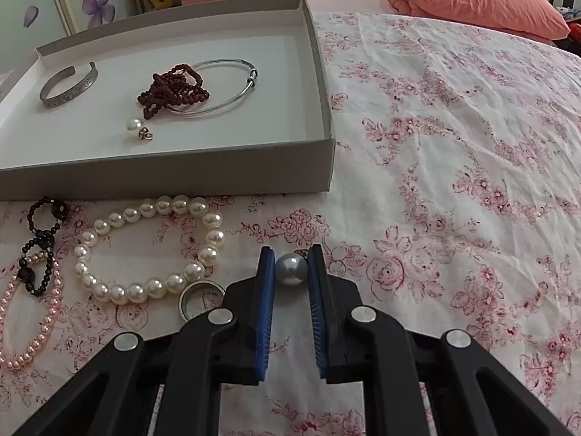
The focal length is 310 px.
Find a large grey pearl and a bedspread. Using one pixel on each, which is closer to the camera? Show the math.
Large grey pearl: at (290, 268), depth ≈ 12.0 cm
Bedspread: at (499, 200), depth ≈ 14.5 cm
Compare the depths: 12.0 < 14.5
Answer: large grey pearl
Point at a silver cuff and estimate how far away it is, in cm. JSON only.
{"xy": [61, 98], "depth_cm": 22.0}
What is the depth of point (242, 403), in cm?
9.3
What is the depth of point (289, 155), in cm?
13.0
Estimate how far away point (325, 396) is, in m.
0.09
